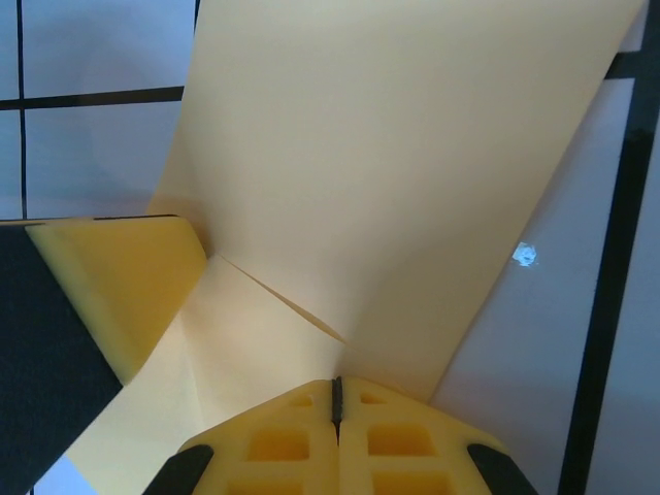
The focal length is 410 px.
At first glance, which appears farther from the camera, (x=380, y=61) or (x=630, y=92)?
(x=380, y=61)

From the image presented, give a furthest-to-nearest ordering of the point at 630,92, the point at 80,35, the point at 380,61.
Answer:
1. the point at 80,35
2. the point at 380,61
3. the point at 630,92

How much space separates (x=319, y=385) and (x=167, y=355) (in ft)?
0.214

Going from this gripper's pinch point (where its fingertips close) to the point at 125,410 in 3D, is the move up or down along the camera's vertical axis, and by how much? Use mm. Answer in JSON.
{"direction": "down", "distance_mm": 22}

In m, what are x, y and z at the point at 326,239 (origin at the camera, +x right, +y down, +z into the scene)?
(-0.001, -0.003, 0.094)

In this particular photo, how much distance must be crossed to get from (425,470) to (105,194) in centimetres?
12.9

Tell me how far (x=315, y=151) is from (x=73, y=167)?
10.2 cm

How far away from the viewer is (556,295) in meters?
0.071

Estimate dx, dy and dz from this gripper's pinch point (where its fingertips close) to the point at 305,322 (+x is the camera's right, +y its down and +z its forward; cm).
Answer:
(-0.8, -1.7, 0.6)

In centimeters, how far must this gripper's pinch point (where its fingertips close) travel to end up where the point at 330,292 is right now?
2.5

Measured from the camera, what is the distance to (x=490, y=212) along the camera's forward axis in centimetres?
7.5

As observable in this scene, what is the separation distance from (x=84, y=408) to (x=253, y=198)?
0.058 meters

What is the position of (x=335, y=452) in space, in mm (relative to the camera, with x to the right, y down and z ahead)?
(1, 30, 62)

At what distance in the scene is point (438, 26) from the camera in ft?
0.252

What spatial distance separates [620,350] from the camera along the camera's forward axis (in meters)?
0.067

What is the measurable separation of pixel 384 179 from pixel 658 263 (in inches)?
1.92

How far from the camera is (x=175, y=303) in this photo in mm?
96

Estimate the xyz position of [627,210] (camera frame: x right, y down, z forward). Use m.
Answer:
(0.048, -0.007, 0.065)

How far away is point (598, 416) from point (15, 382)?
0.099 metres

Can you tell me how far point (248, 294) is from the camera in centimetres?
10.7

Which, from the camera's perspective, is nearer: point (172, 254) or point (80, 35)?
point (172, 254)

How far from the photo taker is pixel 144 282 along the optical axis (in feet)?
0.288

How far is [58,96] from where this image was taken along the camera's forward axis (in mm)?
146

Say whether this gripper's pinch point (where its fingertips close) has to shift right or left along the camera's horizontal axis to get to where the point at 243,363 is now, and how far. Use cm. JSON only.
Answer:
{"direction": "left", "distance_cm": 2.5}

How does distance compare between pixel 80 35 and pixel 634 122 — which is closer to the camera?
pixel 634 122

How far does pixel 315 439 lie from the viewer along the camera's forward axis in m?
0.066

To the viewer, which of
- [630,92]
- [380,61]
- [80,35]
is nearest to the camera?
[630,92]
